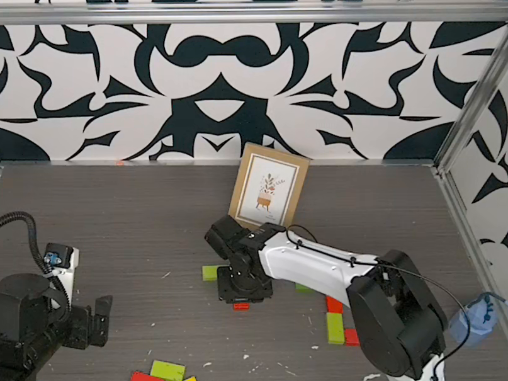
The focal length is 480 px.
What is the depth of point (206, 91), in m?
1.108
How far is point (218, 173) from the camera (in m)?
1.243
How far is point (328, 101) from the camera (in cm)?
113.8
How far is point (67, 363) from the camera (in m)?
0.903
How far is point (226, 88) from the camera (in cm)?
110.5
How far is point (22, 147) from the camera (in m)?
1.232
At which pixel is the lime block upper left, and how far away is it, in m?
(176, 372), 0.880 m
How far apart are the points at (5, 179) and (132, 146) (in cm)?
33.5
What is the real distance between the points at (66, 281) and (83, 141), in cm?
63.6
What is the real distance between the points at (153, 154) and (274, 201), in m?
0.373
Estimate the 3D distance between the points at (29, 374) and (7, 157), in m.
0.873
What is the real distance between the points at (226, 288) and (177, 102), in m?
0.482
